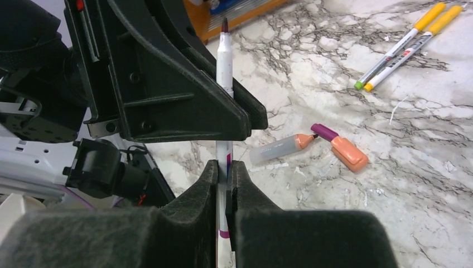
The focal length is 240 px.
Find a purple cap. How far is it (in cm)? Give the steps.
Position in the image: (319, 128)
Endpoints: (312, 125), (334, 138)
Size in the image = sqrt((334 - 312)**2 + (138 - 125)**2) = 26 px
Real size ~ 3.3 cm
Depth = focal length * real size / size in the image = 240 * 3.3 / 26 = 30.5 cm
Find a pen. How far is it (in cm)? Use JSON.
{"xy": [435, 10], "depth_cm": 30.5}
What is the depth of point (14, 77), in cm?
18.3
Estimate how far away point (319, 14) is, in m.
0.426
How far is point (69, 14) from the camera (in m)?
0.136
